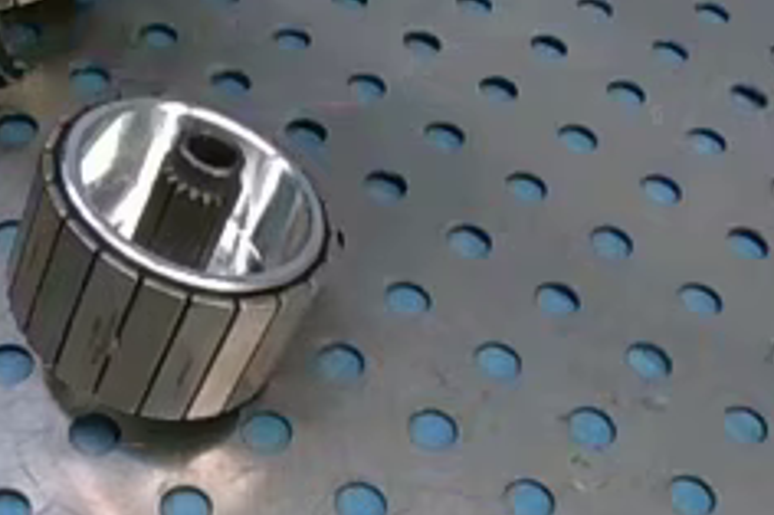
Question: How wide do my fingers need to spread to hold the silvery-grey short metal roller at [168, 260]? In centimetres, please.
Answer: Approx. 3.3 cm

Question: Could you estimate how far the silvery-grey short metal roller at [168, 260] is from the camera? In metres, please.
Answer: Approx. 0.141 m

